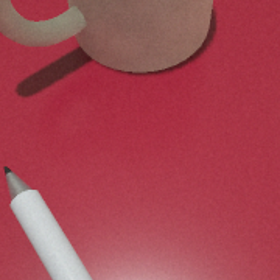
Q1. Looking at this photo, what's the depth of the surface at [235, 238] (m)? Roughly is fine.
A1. 0.17

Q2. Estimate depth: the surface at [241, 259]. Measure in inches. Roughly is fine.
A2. 6

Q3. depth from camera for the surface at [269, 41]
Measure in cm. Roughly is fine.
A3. 22

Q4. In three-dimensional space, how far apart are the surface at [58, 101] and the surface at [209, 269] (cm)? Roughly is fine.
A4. 10

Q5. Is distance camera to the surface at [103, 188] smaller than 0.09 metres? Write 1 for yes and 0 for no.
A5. 0

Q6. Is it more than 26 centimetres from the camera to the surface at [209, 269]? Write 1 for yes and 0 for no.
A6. 0

